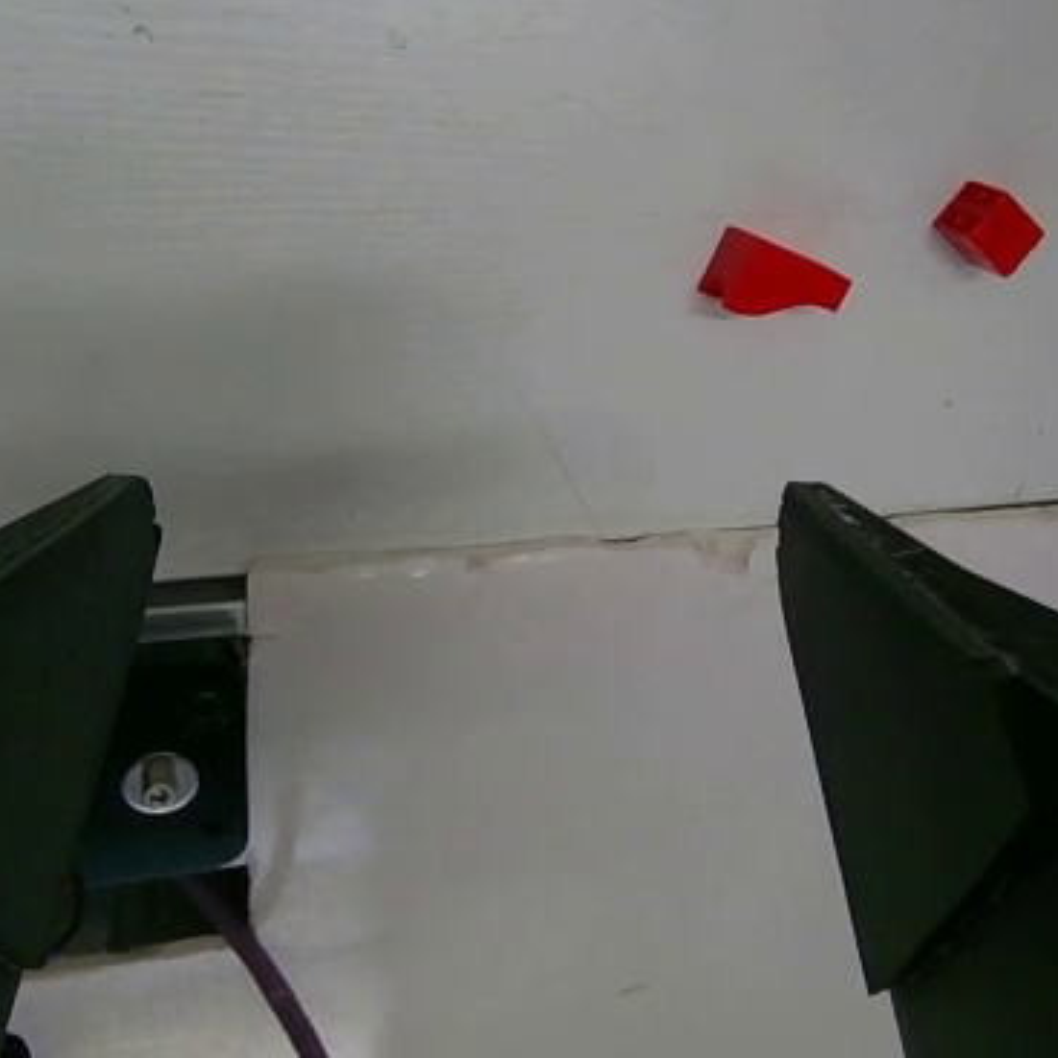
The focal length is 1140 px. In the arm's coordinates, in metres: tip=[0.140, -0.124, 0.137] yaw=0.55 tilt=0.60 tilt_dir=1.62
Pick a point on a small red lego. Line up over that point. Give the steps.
Small red lego: pixel (987, 223)
Where the gripper would land: (308, 259)
Error right in the image ~ 0.175 m
Error up in the image ~ 0.000 m
Image right, in the arm's axes = (cos(yaw), sin(yaw)) = (cos(0.55), sin(0.55)) = (0.853, 0.523)
Image up, in the arm's axes = (-sin(yaw), cos(yaw)) = (-0.523, 0.853)
Move = error right * image right + error up * image up = 0.175 * (0.853, 0.523) + 0.000 * (-0.523, 0.853) = (0.149, 0.092) m
Goal = tip + move = (0.140, -0.124) + (0.149, 0.092) = (0.289, -0.032) m
Length of the move = sqrt(0.149**2 + 0.092**2) = 0.175 m
Lined up already (within 0.02 m)? 0.175 >= 0.02, so no
